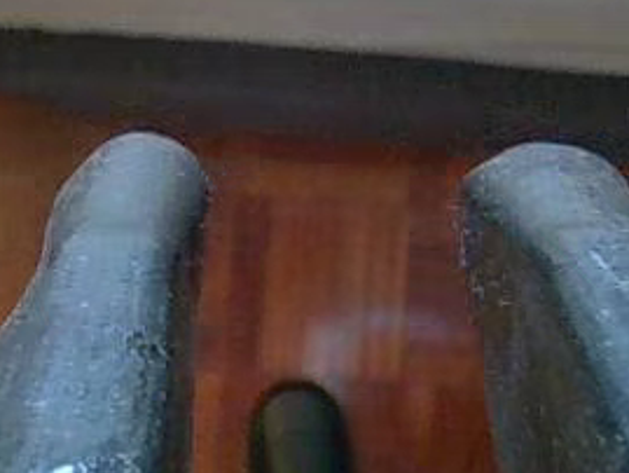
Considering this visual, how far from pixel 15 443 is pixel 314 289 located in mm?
654

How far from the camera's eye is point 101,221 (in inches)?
3.04

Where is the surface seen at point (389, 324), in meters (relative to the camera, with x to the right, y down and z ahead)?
(0.055, 0.064, 0.715)

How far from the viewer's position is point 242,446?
717mm

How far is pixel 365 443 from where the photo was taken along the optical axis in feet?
2.353

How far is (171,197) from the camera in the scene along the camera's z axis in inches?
3.36

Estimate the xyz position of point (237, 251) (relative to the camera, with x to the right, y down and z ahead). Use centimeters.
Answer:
(-5.8, 1.0, 70.8)

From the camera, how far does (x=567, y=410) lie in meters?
0.074

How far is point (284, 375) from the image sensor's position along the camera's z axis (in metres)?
0.717

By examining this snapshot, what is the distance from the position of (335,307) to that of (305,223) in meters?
0.066

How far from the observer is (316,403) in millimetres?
702

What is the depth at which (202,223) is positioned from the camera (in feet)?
0.303

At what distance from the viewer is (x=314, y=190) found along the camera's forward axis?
705mm

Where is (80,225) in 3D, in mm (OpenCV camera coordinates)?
(-19, -1, 77)
